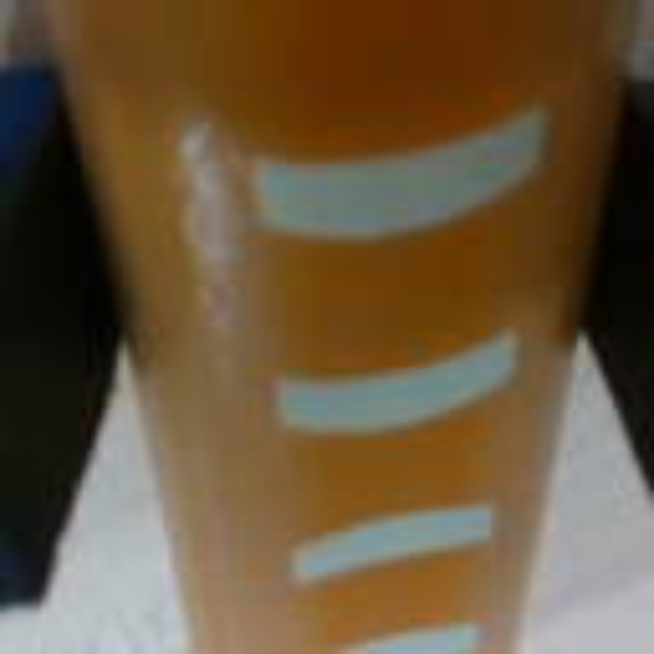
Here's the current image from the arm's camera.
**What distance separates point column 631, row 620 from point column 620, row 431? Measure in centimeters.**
roughly 4.5 cm

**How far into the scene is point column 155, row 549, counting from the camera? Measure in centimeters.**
Maybe 10.1 cm.

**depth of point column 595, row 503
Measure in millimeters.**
Approximately 113 mm.

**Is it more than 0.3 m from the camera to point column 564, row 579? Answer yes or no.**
No

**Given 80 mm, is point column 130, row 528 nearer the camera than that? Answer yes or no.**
No

